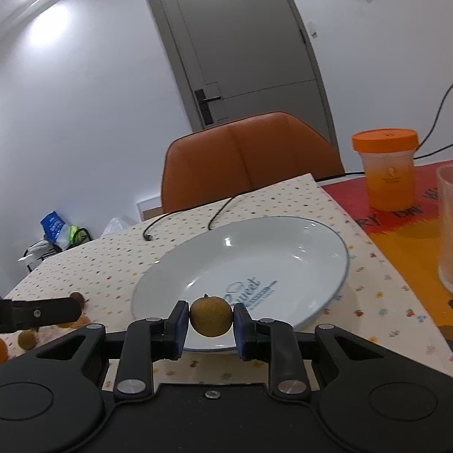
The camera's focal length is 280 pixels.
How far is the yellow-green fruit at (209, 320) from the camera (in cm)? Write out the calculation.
True span ≈ 2.0 cm
Endpoints: (207, 336), (214, 296)
Span in the image = √((214 − 207)² + (336 − 296)²) = 41 px
Distance = focal length × true span / span in the image = 280 × 2.0 / 41 = 13.7 cm
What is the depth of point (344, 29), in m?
0.86
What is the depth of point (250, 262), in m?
0.31
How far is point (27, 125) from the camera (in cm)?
161.1
